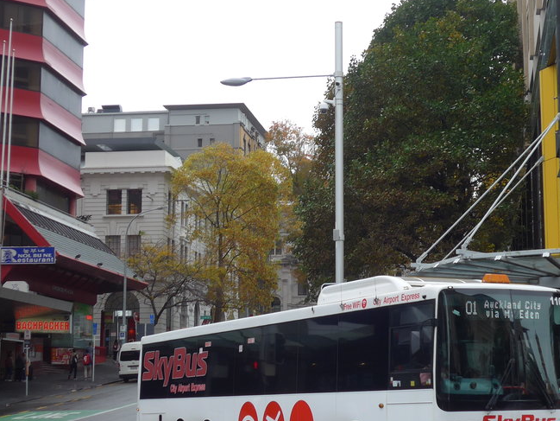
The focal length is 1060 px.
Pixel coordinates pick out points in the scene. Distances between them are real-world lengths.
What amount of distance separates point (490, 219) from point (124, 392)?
2237 cm

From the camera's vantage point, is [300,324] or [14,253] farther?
[14,253]

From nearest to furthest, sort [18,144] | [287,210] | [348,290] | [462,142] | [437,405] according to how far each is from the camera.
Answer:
1. [437,405]
2. [348,290]
3. [462,142]
4. [18,144]
5. [287,210]

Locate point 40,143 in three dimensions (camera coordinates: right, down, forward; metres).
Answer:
(-13.97, -3.93, 63.01)

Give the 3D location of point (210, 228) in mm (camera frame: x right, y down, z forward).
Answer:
(-4724, 1249, 73221)

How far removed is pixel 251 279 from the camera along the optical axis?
70273 millimetres

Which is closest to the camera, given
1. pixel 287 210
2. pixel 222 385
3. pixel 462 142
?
pixel 222 385

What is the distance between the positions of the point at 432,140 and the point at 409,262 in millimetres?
4590

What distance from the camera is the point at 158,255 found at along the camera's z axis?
73517 mm

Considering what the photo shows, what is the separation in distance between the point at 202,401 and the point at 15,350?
45.4 m

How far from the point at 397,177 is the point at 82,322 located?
42.3 metres

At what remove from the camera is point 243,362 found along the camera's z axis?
821 inches

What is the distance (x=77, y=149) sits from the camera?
69.4 meters

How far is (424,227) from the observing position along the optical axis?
3902cm

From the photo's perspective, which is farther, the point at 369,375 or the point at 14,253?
the point at 14,253

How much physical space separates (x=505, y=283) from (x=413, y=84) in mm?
25054

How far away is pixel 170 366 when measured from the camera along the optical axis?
24.0 m

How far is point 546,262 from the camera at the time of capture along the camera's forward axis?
2217 cm

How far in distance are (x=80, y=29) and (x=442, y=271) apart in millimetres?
48266

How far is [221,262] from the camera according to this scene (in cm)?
7133

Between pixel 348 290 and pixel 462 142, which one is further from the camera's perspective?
pixel 462 142

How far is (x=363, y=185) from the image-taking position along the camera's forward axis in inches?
1517

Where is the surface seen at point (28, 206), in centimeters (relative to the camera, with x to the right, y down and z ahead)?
(-1391, -23, 5971)
